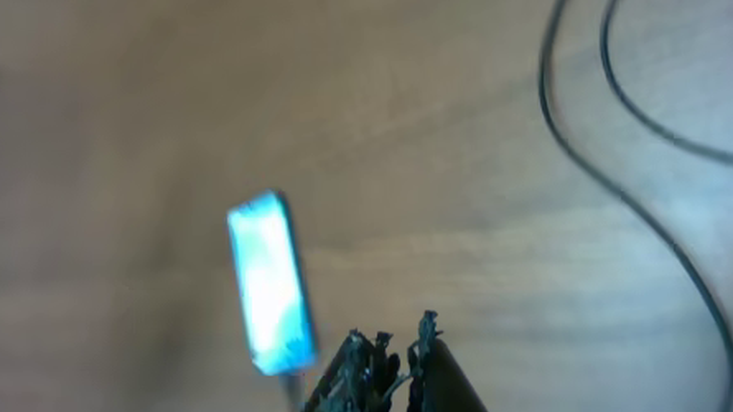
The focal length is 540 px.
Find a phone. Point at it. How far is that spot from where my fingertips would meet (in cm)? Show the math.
Where the fingertips would meet: at (404, 365), depth: about 9.5 cm
Phone: at (280, 330), depth: about 50.0 cm
Ahead = object depth - fingertip depth = 50.0 - 9.5 = 40.5 cm
Right of the fingertips: about -11.6 cm
Down from the fingertips: about 11.6 cm
Straight-line distance = sqrt(ahead^2 + right^2 + down^2) = sqrt(40.5^2 + (-11.6)^2 + 11.6^2) = 43.7 cm
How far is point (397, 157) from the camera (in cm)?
46.4
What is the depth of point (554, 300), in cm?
38.3
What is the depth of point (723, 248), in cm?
33.4
